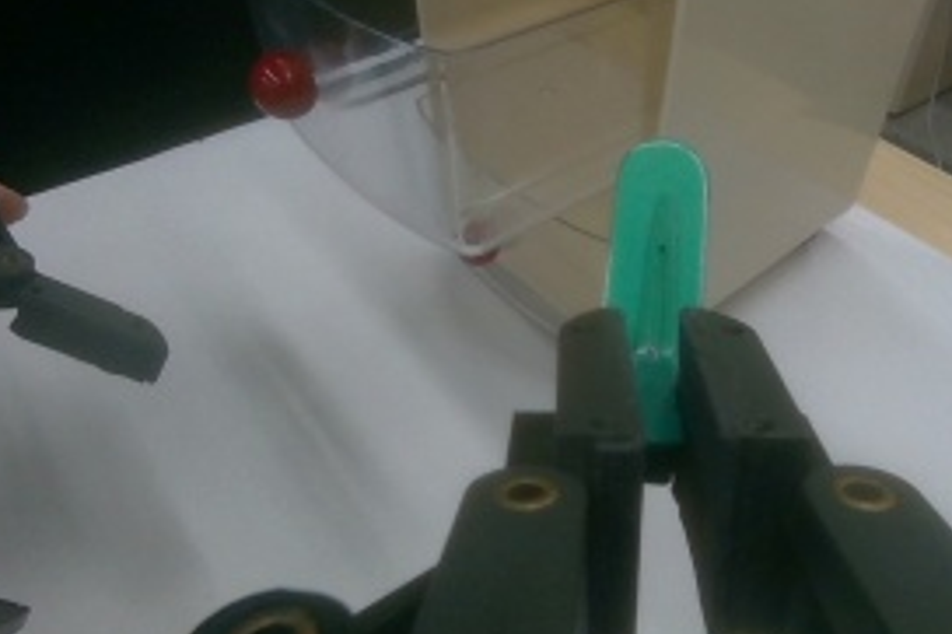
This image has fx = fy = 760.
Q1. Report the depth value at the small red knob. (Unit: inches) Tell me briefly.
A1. Somewhere near 8 in.

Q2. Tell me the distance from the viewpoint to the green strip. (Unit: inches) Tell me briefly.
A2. About 5 in.

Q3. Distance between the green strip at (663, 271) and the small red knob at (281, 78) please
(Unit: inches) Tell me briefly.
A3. About 5 in, straight-line.

